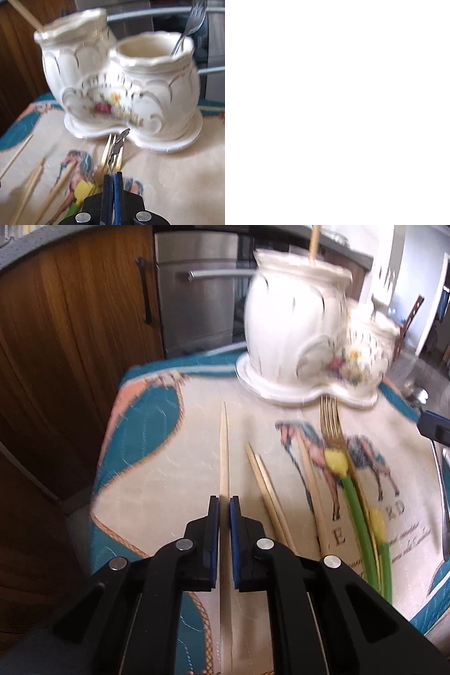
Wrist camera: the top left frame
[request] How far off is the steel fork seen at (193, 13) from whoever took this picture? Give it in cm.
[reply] I'd say 15.4cm.
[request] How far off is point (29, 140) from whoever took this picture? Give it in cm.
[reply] I'd say 27.5cm.
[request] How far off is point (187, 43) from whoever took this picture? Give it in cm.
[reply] I'd say 15.9cm.
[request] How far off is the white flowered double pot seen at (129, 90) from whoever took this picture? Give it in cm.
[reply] I'd say 16.6cm.
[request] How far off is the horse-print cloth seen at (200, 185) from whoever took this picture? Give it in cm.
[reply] I'd say 16.6cm.
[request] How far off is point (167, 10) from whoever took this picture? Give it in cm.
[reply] I'd say 44.0cm.
